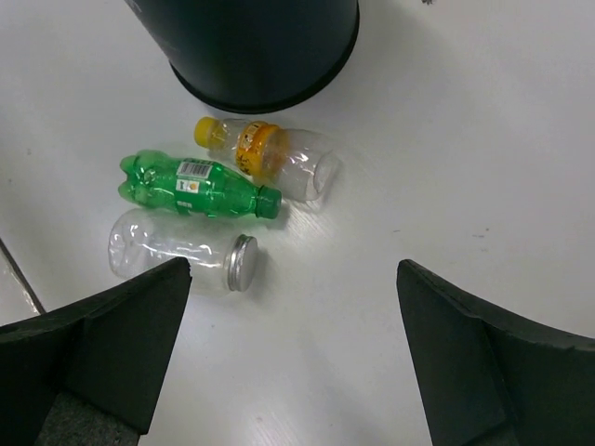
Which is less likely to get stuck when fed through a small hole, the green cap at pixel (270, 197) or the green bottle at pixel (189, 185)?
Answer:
the green cap
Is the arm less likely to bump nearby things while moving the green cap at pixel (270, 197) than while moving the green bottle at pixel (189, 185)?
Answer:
yes
